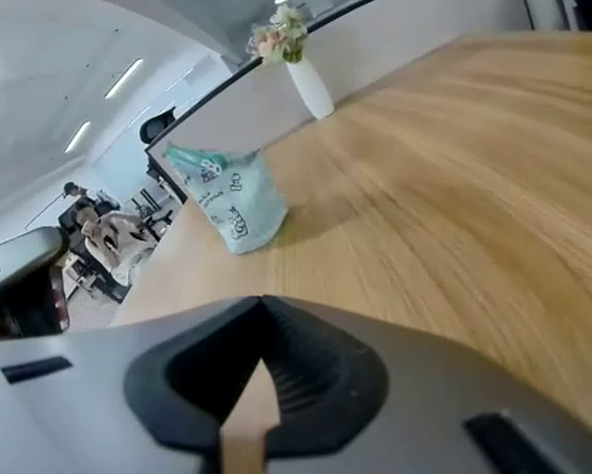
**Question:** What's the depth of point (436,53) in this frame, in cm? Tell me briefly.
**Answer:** From the viewpoint of this photo, point (436,53) is 47.1 cm away.

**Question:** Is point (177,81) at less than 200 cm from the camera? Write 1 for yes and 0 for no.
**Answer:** 0

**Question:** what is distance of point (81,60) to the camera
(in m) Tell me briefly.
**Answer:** Relative to the camera, point (81,60) sits at a depth of 1.857 m.

